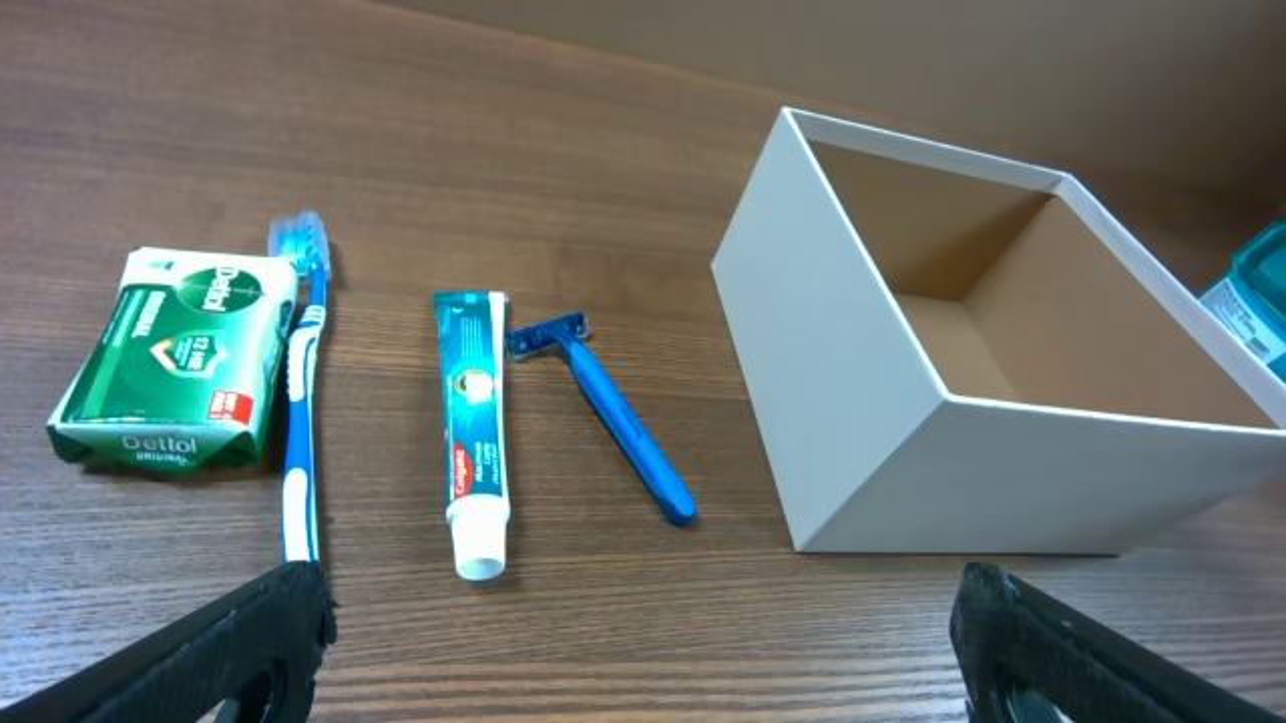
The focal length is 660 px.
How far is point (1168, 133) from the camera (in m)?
0.71
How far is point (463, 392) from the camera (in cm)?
25.2
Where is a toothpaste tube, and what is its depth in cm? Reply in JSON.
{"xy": [471, 310], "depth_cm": 29.0}
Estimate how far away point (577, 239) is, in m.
0.37
